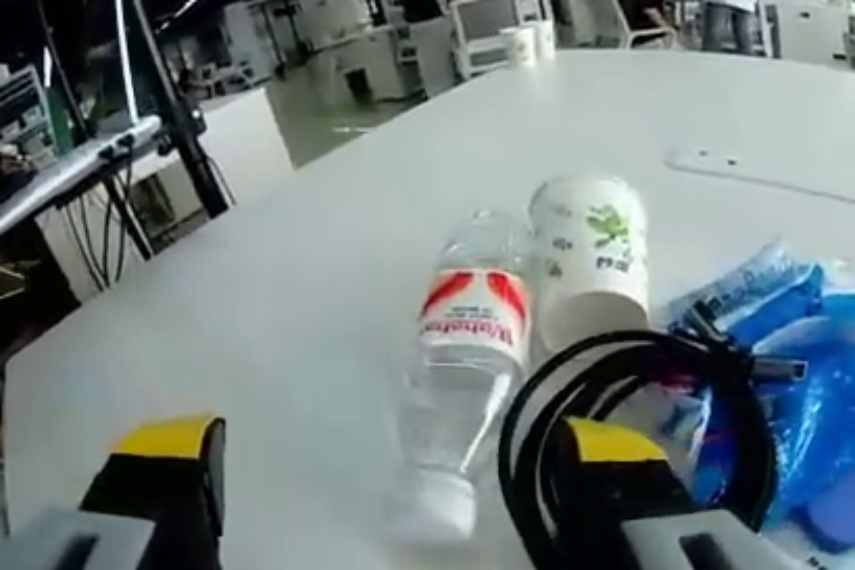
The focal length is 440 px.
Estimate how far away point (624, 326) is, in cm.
16.9
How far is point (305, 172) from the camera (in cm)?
59.0
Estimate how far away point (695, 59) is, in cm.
64.0
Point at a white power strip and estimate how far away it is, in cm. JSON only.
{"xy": [716, 161], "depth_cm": 31.6}
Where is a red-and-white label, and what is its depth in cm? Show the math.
Position in the image: (474, 307)
Edges: (426, 300), (526, 319)
Span in the image = sqrt((526 - 426)^2 + (319 - 300)^2) = 102 px
Actual span ≈ 4.5 cm
Distance from the camera = focal length * actual span / span in the image = 440 * 4.5 / 102 = 19.4 cm
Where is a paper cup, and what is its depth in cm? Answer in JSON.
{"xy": [591, 220], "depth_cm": 19.6}
